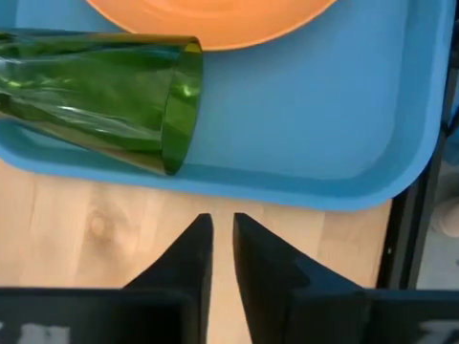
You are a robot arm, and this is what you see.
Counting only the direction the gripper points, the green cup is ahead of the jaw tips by 0.10 m.
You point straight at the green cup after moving 0.08 m to the left and 0.04 m up.
